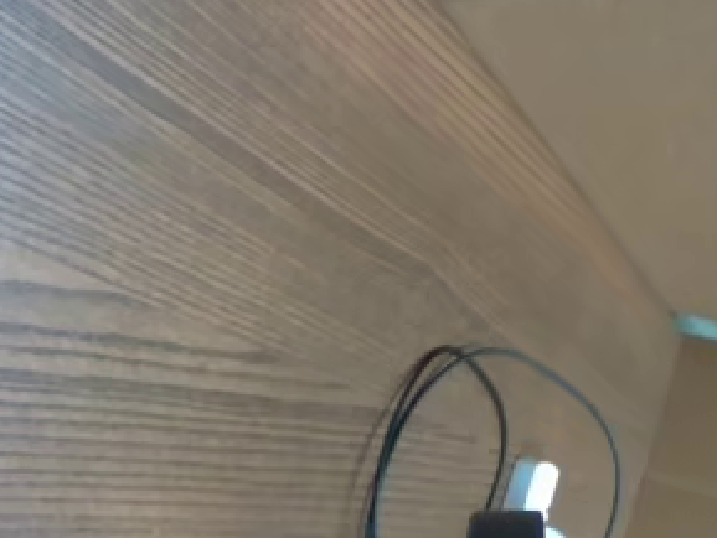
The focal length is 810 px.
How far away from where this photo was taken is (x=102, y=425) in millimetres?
401

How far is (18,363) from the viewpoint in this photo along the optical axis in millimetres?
367

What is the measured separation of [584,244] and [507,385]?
17.6 cm

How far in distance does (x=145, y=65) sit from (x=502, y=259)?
35.3 centimetres

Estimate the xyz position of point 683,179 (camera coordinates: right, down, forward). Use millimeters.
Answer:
(268, -76, 641)

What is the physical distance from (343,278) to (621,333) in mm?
500

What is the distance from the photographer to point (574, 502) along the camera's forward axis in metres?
0.867

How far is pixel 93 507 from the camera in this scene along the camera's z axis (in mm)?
402

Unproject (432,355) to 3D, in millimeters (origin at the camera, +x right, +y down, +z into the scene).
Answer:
(57, 65, 605)

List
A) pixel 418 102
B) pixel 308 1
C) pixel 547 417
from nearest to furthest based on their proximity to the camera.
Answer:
pixel 308 1 → pixel 418 102 → pixel 547 417

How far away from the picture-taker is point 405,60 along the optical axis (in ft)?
1.747

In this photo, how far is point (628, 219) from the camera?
0.777m

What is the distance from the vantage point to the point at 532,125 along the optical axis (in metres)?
0.664

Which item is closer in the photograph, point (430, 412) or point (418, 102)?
point (418, 102)

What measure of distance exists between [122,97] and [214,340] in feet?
0.425

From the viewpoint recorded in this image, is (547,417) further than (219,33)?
Yes

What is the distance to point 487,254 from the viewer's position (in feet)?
2.113

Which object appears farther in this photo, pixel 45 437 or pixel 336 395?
pixel 336 395

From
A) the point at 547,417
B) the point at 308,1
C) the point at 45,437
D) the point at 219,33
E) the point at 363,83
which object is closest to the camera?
the point at 45,437

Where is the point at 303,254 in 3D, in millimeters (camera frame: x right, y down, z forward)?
(-30, -8, 488)

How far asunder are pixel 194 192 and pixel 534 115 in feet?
1.060

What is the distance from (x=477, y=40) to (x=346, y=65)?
128 mm

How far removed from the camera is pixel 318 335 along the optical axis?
50.7 cm
